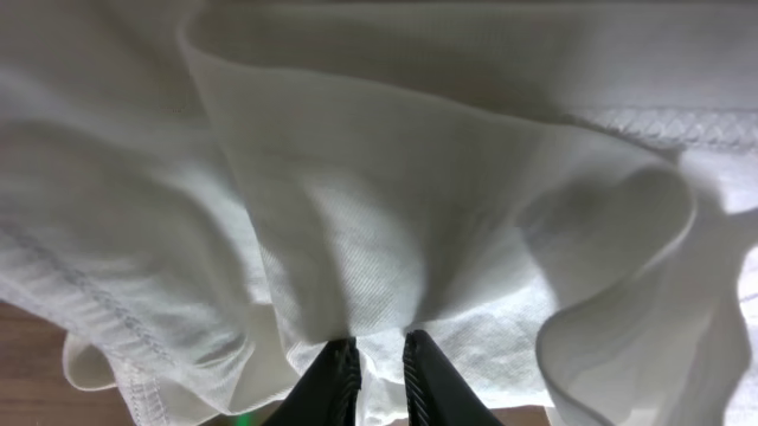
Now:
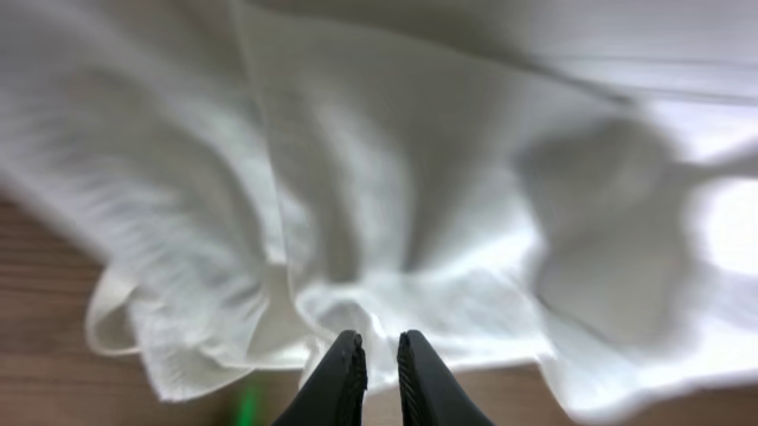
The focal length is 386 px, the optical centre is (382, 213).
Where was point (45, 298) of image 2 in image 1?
[19, 326]
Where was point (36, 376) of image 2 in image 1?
[17, 399]
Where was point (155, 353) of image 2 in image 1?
[134, 391]
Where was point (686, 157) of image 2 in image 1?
[732, 210]
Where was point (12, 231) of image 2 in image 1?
out of view
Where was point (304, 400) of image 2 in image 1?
on the gripper
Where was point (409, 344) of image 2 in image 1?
on the gripper
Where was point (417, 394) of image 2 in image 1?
on the gripper
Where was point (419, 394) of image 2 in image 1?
on the gripper
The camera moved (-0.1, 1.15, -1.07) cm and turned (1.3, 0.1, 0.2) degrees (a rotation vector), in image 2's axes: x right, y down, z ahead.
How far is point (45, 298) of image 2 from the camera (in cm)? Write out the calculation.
Same point in image 1: (19, 326)
Lens distortion: small
Without the rotation = (19, 326) rotated by (-1.3, -0.1, -0.2) degrees = (16, 337)
Disparity in y = 337 - 298 = 39 px
Pixels from centre = 337 - 213 = 124 px
Depth = (focal length × move down - pixels from centre × move ahead) / disparity = (386 × 1.15 - 124 × (-1.07)) / 39 = (443.9 - (-132.68)) / 39 = 576.58 / 39 = 14.8 cm
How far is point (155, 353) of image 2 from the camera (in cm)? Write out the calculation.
Same point in image 1: (134, 391)
Lens distortion: small
Without the rotation = (134, 391) rotated by (-1.3, -0.1, -0.2) degrees = (131, 403)
Disparity in y = 403 - 353 = 50 px
Pixels from centre = 403 - 213 = 190 px
Depth = (focal length × move down - pixels from centre × move ahead) / disparity = (386 × 1.15 - 190 × (-1.07)) / 50 = (443.9 - (-203.3)) / 50 = 647.2 / 50 = 12.9 cm
